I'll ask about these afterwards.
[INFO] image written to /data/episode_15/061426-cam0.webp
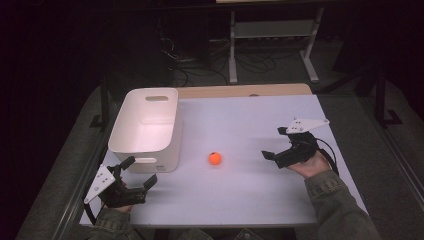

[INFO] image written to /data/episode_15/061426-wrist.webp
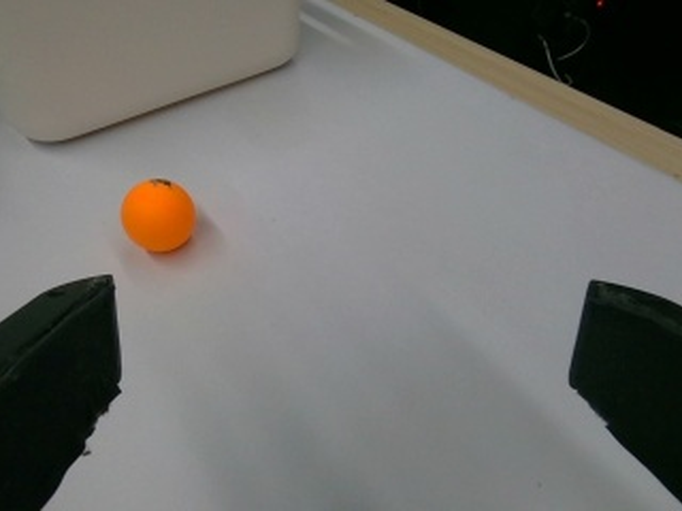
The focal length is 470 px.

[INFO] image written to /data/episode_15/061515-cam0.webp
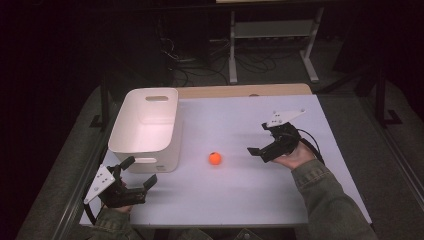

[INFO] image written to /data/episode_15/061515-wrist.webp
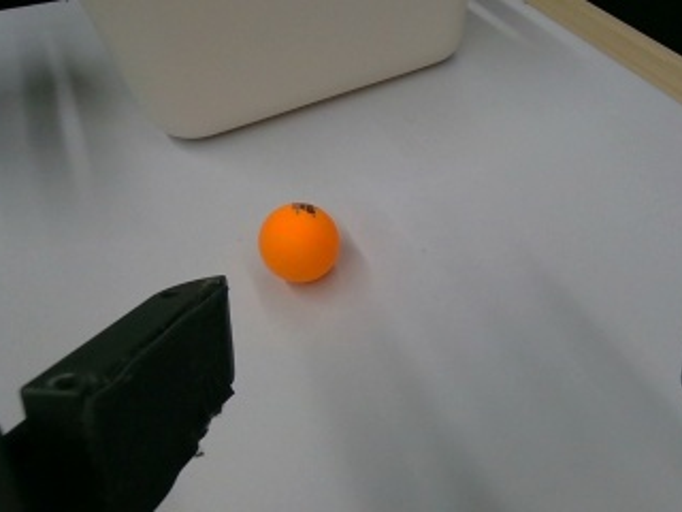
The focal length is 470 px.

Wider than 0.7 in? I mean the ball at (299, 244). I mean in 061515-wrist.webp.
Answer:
Yes.
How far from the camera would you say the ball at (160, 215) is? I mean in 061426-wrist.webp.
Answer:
Approximately 9.5 in.
